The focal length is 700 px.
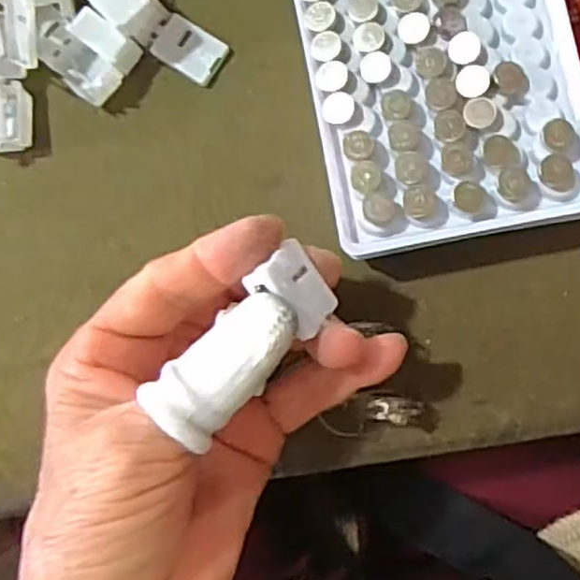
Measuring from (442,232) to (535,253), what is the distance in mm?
46

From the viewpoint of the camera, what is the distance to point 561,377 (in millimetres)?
260

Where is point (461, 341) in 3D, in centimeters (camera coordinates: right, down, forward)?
(6.5, 1.9, 26.5)

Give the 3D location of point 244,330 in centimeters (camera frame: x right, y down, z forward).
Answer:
(-1.3, 1.1, 20.6)

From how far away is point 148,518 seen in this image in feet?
0.65

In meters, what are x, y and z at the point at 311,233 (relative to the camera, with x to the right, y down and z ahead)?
(0.008, -0.022, 0.268)

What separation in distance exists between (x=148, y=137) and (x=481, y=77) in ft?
0.43

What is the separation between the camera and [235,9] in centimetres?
28.1

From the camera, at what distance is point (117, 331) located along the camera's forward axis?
225 mm

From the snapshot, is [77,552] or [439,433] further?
[439,433]

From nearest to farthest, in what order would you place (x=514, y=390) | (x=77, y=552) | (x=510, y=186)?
(x=77, y=552) < (x=510, y=186) < (x=514, y=390)

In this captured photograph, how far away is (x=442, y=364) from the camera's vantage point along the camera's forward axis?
0.870ft

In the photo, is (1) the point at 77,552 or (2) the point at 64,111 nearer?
(1) the point at 77,552

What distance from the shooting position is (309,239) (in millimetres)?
268

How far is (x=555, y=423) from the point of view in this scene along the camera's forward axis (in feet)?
0.85

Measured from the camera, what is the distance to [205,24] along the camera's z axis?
0.28 meters

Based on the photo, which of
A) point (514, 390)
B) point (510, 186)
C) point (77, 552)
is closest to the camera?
point (77, 552)

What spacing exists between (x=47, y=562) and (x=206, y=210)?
0.429ft

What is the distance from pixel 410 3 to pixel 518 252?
0.10 metres

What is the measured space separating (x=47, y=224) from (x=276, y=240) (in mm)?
115

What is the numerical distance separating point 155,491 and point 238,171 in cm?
12.6

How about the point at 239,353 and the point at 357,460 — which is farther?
the point at 357,460

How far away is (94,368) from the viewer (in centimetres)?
22.4
